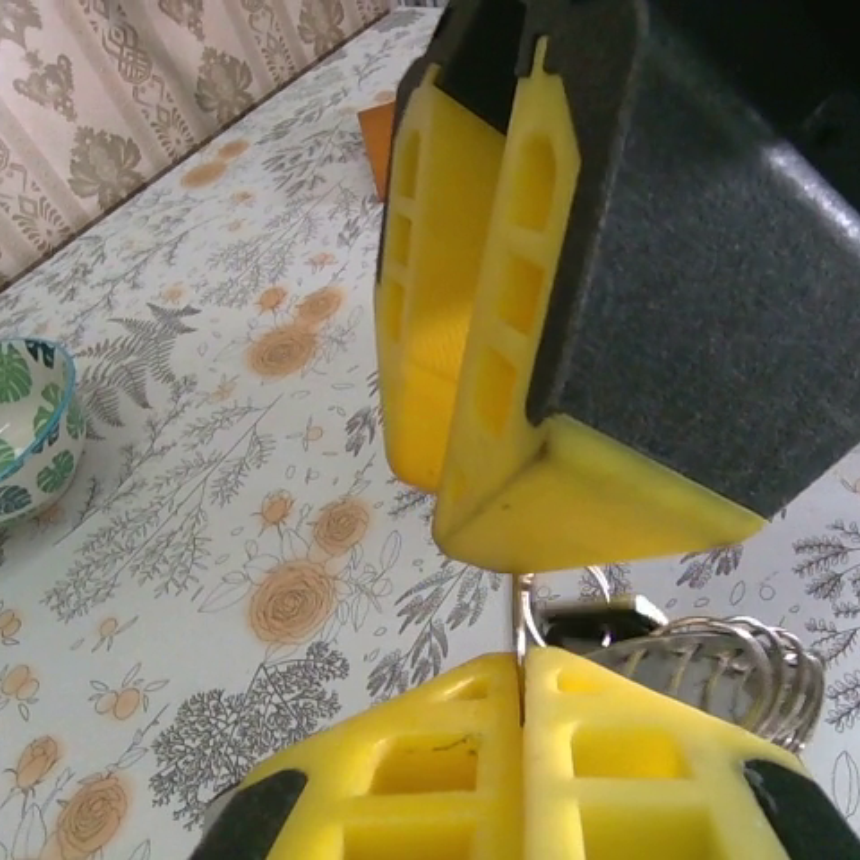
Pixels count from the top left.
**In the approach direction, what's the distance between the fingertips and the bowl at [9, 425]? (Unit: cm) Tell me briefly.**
Roughly 28.8 centimeters.

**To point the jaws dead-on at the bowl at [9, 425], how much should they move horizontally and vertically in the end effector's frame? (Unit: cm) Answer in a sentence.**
The gripper should go 29.1 centimeters to the left and 9.8 centimeters down.

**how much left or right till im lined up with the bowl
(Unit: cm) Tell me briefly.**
29.1 centimeters to the left, more or less.

